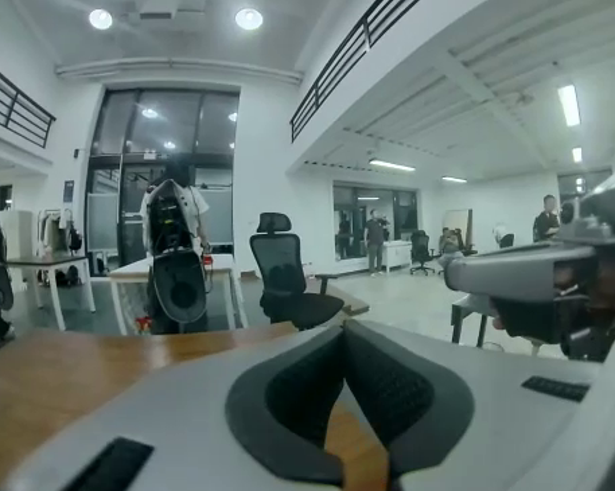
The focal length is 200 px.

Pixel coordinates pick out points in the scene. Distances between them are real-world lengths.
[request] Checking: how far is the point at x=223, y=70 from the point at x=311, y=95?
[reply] 2.22 m
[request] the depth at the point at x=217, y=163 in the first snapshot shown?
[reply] 3.96 m
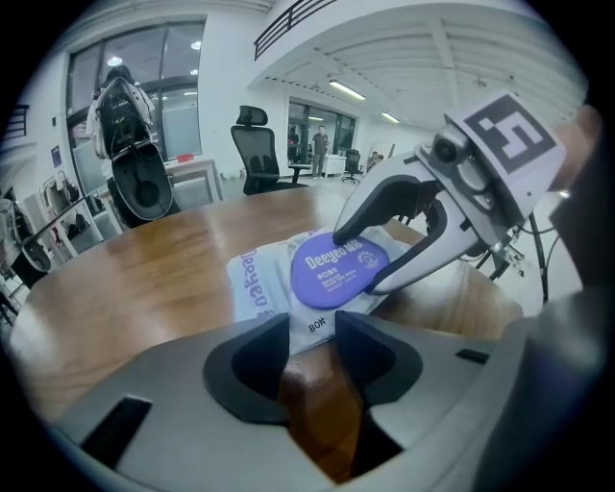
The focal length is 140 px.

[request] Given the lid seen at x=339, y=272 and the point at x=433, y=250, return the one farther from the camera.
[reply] The lid seen at x=339, y=272
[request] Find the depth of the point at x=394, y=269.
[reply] 0.09 m
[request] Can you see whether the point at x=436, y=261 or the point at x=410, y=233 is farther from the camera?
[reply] The point at x=410, y=233
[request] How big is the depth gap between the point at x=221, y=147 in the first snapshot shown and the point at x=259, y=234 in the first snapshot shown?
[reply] 2.30 m
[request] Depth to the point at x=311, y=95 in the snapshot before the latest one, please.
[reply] 3.00 m
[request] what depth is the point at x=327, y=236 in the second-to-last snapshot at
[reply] 4.71 m
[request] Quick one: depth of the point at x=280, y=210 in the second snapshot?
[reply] 0.30 m
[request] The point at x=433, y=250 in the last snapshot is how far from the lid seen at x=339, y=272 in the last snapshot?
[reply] 0.07 m
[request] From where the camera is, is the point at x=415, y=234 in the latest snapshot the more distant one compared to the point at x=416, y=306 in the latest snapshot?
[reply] Yes
